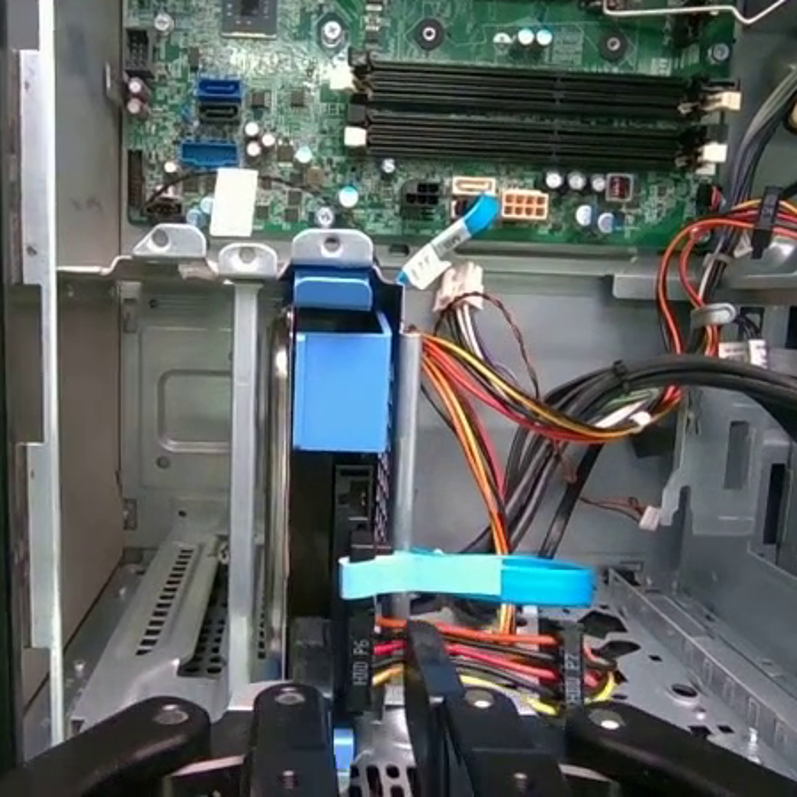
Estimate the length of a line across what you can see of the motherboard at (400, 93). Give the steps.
Physical size ≈ 23.7 cm
Edge pixels: (126, 89), (729, 98)
Size in pixels = √((729 − 126)² + (98 − 89)²) = 603 px
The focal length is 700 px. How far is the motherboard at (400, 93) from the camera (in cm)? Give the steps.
Depth = focal length × physical size ÷ size in pixels = 700 × 23.7 ÷ 603 = 27.5 cm
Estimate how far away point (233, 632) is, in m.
0.166
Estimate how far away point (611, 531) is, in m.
0.330
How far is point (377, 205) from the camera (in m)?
0.292
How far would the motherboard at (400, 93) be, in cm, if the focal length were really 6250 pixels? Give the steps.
Depth = focal length × physical size ÷ size in pixels = 6250 × 23.7 ÷ 603 = 245.6 cm
